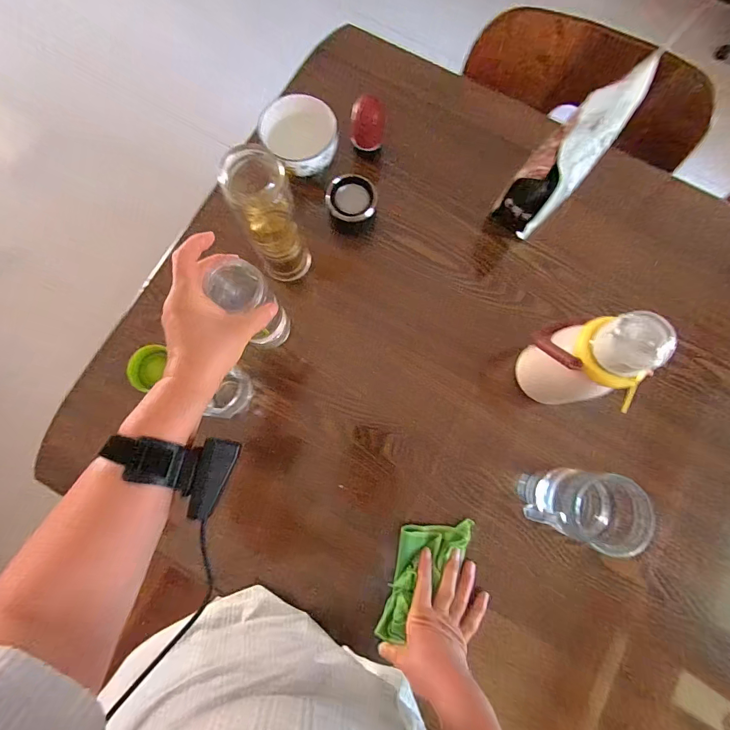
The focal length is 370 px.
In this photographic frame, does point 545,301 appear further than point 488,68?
No

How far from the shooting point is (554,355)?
0.414 meters

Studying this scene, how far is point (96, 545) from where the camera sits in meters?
0.265

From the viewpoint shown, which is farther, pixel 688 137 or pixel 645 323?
pixel 688 137

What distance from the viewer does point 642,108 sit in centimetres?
63.3

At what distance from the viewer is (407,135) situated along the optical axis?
0.594 meters

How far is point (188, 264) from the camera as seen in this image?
0.343m

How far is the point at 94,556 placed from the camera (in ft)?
0.862

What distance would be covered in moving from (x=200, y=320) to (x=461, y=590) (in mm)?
459

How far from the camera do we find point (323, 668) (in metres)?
0.349

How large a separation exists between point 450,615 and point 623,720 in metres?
0.296

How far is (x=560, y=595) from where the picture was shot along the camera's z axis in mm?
557

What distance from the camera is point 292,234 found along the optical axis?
48.6 cm

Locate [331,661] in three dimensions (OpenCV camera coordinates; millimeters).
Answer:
(-33, 293, 368)

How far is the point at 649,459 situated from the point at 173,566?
75.9cm

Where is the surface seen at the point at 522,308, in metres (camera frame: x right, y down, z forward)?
(0.246, -0.089, 0.584)

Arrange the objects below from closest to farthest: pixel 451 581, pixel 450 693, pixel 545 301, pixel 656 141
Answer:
pixel 450 693, pixel 451 581, pixel 545 301, pixel 656 141

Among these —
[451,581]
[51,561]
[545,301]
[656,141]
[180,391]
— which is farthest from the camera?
[656,141]

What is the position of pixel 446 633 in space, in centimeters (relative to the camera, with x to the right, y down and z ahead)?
(9.9, 32.7, 45.5)

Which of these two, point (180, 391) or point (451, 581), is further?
point (451, 581)

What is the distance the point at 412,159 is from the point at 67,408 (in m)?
0.656

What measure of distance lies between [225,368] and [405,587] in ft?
1.196

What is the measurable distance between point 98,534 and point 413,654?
0.369m
